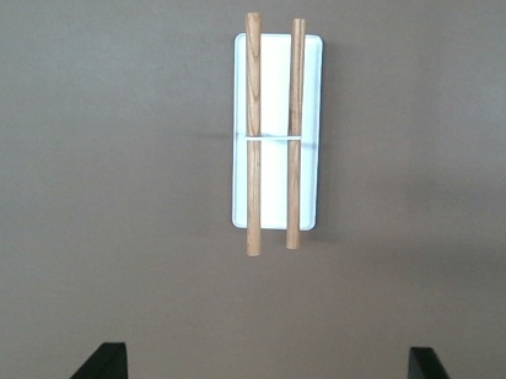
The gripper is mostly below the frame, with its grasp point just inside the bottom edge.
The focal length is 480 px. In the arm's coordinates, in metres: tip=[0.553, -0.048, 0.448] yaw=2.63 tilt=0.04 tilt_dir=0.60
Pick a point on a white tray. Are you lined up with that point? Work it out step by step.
White tray: at (274, 97)
Spot straight below the gripper: (294, 212)
Error right in the image ≈ -0.023 m
Error up in the image ≈ 0.128 m
Image right, in the arm's axes = (cos(yaw), sin(yaw)) = (cos(2.63), sin(2.63)) = (-0.872, 0.490)
Image up, in the arm's axes = (-sin(yaw), cos(yaw)) = (-0.490, -0.872)
Move = error right × image right + error up × image up = -0.023 × (-0.872, 0.490) + 0.128 × (-0.490, -0.872) = (-0.043, -0.123) m
Goal = tip + move = (0.553, -0.048) + (-0.043, -0.123) = (0.510, -0.171) m
Distance to move = √((-0.043)² + (-0.123)²) = 0.130 m
Lined up (within 0.02 m)? 0.130 ≥ 0.02, so no
